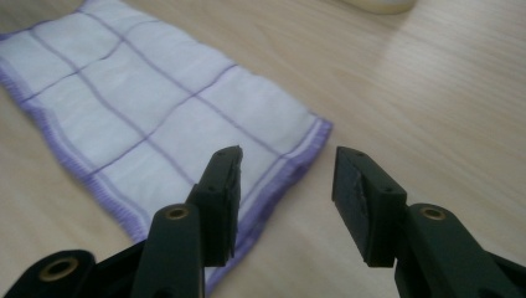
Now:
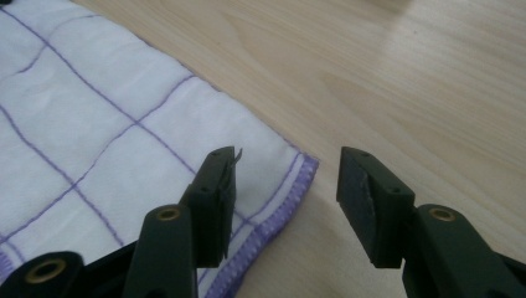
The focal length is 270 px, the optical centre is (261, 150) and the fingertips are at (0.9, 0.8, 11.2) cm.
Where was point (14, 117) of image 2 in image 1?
[99, 89]
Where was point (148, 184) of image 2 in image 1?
[205, 136]
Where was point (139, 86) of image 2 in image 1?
[196, 69]
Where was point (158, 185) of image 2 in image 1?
[213, 137]
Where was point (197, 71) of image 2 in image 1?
[240, 61]
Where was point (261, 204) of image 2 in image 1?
[291, 147]
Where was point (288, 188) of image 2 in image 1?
[311, 139]
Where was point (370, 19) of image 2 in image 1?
[372, 32]
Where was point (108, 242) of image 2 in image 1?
[175, 175]
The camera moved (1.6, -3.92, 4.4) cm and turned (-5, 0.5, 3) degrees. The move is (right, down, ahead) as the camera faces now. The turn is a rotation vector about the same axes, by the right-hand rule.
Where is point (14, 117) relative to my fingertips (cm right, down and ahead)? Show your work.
Match in image 1: (99, 89)
Lens distortion: small
With the camera's turn undone = (99, 89) rotated by (5, -0.5, -3) degrees = (88, 72)
Disparity in x = 88 - 14 = 74 px
Pixels from centre = 88 - 261 = -173 px
Depth = (focal length · move right - pixels from centre · move ahead) / disparity = (270 · 1.6 - (-173) · 4.4) / 74 = (432 - (-761.2)) / 74 = 1193.2 / 74 = 16.1 cm
Right of the camera ≈ -14.9 cm
Down from the camera ≈ -2.0 cm
Offset = (right, down, depth) - fingertips = (-14.9, -2.0, 16.1) - (0.9, 0.8, 11.2) = (-15.8, -2.8, 4.9) cm
Would closing now pinch that exact spot? no
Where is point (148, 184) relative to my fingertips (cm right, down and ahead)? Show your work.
Match in image 1: (205, 136)
Lens distortion: small
With the camera's turn undone = (205, 136) rotated by (5, -0.5, -3) degrees = (201, 115)
Disparity in y = 115 - 184 = -69 px
Pixels from centre = 115 - 150 = -35 px
Depth = (focal length · move down - pixels from centre · move ahead) / disparity = (270 · (-3.92) - (-35) · 4.4) / (-69) = (-1058.4 - (-154)) / (-69) = -904.4 / (-69) = 13.1 cm
Right of the camera = (x - centre x) · depth / focal length = (148 - 261) · 13.1 / 270 = -5.5 cm
Down from the camera = (y - centre y) · depth / focal length = (184 - 150) · 13.1 / 270 = 1.6 cm
Offset = (right, down, depth) - fingertips = (-5.5, 1.6, 13.1) - (0.9, 0.8, 11.2) = (-6.4, 0.8, 1.9) cm
Would closing now pinch that exact spot? no
